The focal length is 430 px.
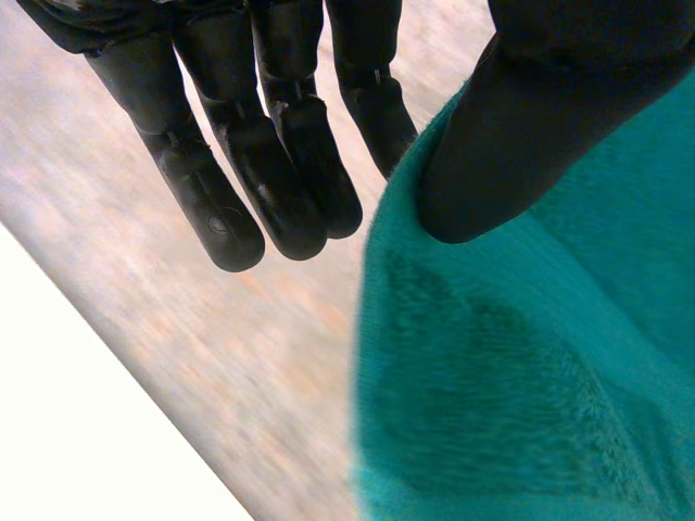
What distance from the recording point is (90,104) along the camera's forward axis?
0.728m

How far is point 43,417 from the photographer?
1.968 feet

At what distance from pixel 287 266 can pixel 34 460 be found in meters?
0.431

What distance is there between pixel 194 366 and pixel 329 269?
24.3cm

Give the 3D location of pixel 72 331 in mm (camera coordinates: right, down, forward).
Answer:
(-433, 106, 662)

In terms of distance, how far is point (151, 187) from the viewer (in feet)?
2.230

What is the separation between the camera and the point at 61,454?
58.5 cm

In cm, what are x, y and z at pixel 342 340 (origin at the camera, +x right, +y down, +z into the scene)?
(-0.8, 10.5, 58.7)

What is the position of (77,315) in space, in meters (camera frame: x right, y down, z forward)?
(-0.431, 0.082, 0.673)

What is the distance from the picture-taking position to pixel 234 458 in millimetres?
590

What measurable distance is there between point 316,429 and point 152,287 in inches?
12.91

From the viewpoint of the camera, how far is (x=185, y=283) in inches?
25.30

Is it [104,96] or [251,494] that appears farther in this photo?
[104,96]

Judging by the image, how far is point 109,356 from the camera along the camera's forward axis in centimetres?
65.2

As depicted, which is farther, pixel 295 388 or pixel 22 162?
pixel 22 162

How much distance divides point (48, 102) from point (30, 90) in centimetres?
4.9

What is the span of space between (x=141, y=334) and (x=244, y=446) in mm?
231

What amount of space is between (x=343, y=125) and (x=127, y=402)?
0.523 metres

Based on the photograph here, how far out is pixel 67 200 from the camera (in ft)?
2.321

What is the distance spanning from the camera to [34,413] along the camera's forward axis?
598 millimetres
